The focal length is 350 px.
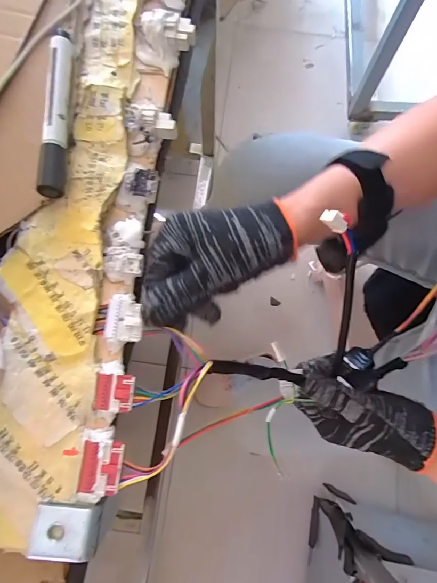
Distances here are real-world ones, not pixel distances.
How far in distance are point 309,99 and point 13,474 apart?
1.344 m

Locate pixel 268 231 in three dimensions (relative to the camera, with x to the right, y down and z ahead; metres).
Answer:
(0.035, -0.043, 0.249)

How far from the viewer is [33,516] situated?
0.726 ft

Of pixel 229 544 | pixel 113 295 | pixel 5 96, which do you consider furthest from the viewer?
pixel 229 544

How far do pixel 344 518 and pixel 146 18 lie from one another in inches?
32.58

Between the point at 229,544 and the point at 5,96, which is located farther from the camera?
the point at 229,544

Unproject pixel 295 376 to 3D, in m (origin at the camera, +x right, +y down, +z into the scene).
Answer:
(0.067, 0.074, 0.310)

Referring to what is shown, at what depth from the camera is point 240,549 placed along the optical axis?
3.101 ft

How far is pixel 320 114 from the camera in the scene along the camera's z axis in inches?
48.93

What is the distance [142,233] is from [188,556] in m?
1.001

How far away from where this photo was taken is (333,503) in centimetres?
84.9

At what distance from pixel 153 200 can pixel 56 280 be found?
0.300 ft

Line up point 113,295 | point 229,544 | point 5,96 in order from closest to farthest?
1. point 113,295
2. point 5,96
3. point 229,544

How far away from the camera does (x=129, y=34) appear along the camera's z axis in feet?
0.942

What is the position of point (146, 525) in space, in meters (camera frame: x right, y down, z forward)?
(-0.141, 0.461, 0.697)

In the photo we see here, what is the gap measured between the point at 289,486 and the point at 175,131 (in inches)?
39.35

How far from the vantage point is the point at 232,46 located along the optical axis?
1198 mm

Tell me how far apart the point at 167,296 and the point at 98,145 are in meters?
0.130

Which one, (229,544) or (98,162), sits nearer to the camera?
(98,162)

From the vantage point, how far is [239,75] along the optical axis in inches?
47.26

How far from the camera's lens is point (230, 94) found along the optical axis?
3.906 feet

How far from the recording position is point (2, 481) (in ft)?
0.732
